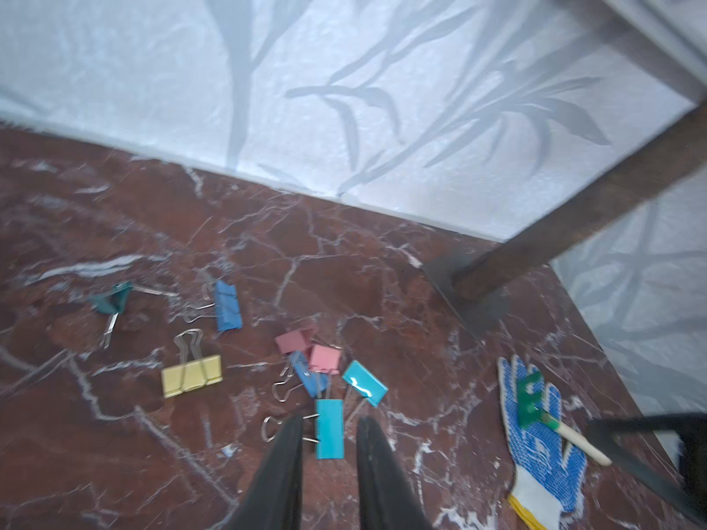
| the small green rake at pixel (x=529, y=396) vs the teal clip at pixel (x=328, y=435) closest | teal clip |
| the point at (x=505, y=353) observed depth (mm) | 522 |
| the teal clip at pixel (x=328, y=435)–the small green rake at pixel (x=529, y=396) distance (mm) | 326 |
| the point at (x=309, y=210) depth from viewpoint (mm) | 498 |
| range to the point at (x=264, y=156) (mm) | 489 |
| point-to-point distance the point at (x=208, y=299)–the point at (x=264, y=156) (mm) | 259 |
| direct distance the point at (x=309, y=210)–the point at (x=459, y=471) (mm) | 396 |
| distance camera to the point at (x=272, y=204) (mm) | 466 |
